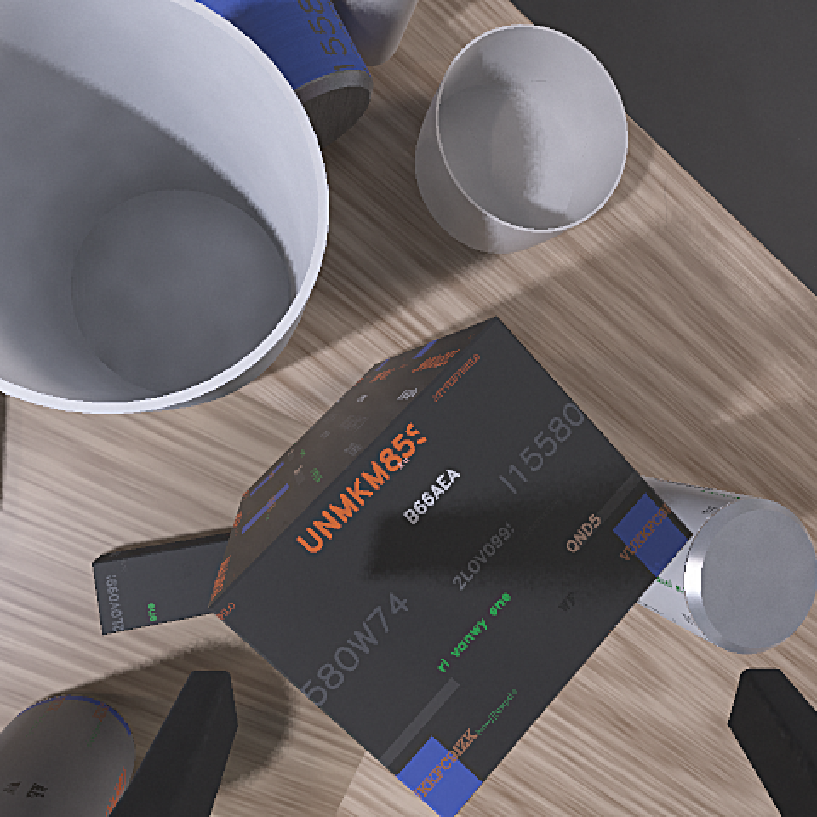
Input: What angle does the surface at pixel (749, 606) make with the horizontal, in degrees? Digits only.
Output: 0
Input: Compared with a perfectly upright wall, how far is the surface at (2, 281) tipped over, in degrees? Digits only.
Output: 1
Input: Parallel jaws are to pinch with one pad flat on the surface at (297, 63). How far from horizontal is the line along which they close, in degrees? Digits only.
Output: 87
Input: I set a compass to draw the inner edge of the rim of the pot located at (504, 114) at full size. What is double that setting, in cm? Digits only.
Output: 10.1
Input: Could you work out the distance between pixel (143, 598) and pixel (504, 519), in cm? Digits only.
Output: 21.8
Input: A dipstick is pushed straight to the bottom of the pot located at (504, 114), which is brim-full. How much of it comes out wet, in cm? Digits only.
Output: 5.1
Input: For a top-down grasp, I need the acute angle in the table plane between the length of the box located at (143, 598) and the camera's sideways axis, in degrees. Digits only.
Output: 8
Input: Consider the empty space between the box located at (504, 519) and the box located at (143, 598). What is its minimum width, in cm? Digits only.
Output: 1.4
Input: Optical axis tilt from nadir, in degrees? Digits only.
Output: 13
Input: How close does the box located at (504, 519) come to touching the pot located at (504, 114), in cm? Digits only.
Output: 8.5
